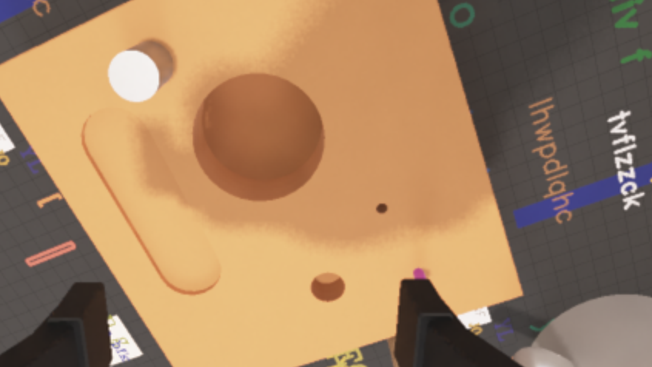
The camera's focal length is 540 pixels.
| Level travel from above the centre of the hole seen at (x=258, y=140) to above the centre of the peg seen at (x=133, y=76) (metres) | 0.05 |
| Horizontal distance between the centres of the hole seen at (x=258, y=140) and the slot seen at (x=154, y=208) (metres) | 0.05 |
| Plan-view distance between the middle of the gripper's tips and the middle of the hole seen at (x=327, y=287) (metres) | 0.05 |
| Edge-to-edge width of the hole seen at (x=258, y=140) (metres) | 0.05 |
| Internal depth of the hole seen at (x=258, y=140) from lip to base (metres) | 0.02 |
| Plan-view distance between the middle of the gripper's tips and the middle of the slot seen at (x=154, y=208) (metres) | 0.05 |
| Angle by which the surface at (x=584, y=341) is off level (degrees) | 90 |
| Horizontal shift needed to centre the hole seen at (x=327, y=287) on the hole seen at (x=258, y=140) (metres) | 0.07 |
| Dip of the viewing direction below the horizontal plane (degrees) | 68 |
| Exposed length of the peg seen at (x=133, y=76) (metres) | 0.02 |
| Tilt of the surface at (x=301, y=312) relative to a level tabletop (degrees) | 0 |
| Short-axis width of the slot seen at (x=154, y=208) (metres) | 0.03 |
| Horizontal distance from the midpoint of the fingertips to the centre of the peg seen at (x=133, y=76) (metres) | 0.06 |
